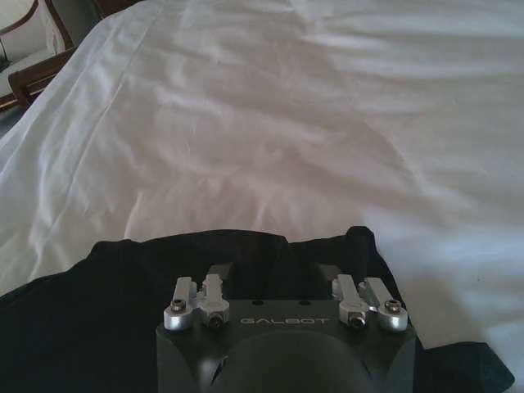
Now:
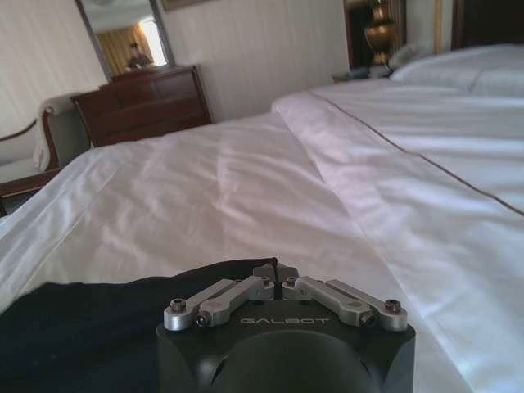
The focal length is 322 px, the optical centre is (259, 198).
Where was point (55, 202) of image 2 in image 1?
[84, 75]
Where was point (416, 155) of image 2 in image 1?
out of view
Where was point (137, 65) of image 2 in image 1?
out of view
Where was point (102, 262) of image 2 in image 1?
[169, 126]
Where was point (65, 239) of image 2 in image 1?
[112, 107]
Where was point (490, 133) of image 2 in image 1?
out of view
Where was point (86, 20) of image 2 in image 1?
out of view
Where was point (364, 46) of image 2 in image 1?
out of view
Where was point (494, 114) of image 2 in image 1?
out of view
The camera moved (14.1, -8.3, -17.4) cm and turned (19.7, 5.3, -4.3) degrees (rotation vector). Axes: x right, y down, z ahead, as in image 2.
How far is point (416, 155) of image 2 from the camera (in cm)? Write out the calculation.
Same point in image 1: out of view, so can't triangulate
Estimated depth ≈ 63.0 cm
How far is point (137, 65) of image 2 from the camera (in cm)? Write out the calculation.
Same point in image 1: out of view, so can't triangulate
Estimated depth ≈ 312.7 cm
